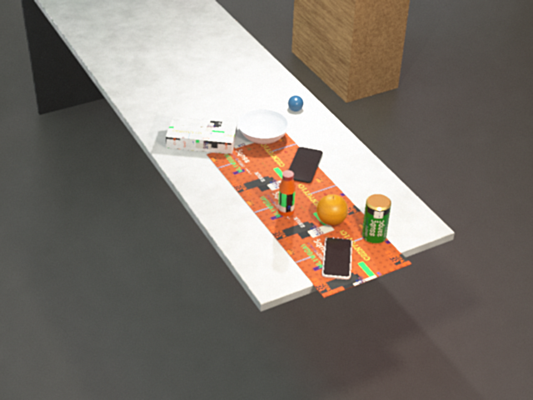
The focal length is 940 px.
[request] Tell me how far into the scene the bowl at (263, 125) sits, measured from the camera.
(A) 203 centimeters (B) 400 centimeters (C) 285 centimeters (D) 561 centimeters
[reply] (C)
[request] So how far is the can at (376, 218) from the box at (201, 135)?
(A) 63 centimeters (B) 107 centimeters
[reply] (A)
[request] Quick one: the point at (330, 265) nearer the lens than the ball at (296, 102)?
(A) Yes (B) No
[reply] (A)
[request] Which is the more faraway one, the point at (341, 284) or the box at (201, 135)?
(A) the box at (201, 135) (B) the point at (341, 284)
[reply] (A)
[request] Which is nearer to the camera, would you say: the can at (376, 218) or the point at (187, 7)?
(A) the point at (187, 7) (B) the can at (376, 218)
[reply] (B)
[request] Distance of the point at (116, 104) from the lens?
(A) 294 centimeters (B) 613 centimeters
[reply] (A)
